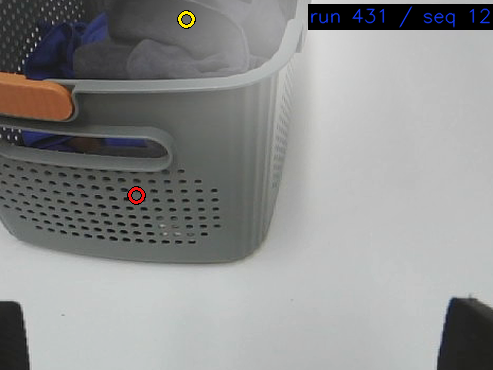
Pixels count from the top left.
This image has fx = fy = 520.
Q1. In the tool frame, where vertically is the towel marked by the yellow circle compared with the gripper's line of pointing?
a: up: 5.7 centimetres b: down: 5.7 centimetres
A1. a

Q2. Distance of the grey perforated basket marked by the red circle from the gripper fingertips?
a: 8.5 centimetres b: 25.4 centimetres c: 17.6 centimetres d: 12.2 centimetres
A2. b

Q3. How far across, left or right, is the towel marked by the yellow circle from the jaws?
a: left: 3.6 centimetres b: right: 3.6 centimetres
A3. a

